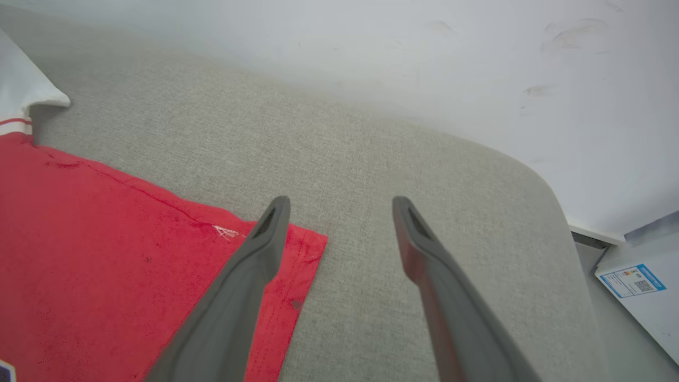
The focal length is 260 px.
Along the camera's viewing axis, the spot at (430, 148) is 33 centimetres out.
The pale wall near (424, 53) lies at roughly 43 centimetres from the camera.
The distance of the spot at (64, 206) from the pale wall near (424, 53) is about 50 centimetres.
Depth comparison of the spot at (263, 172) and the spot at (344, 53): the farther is the spot at (344, 53).
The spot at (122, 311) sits 16 centimetres from the camera.
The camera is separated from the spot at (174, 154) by 24 centimetres.
